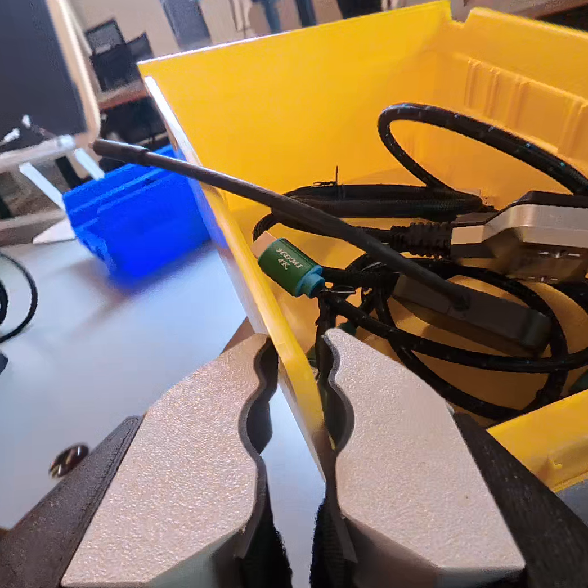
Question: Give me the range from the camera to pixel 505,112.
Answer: Pixel 505,112 sits 297 millimeters from the camera.

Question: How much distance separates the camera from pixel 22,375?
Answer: The camera depth at pixel 22,375 is 504 millimeters.

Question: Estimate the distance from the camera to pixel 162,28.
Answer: Seen from the camera, pixel 162,28 lies at a depth of 4209 millimeters.

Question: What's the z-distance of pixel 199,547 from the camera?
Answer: Pixel 199,547 appears at a camera distance of 62 millimeters.

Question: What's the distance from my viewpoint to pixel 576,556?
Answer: Along the camera's viewing axis, pixel 576,556 is 60 millimeters out.

